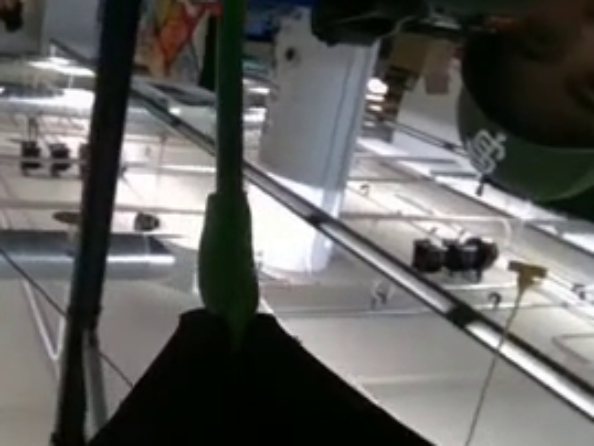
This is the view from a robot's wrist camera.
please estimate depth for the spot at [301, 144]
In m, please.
4.80
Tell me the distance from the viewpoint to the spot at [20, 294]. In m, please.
3.76
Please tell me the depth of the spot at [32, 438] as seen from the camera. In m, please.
2.93
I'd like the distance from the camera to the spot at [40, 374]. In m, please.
3.28
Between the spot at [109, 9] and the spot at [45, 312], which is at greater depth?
spot at [45, 312]
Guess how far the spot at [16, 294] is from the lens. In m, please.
3.75
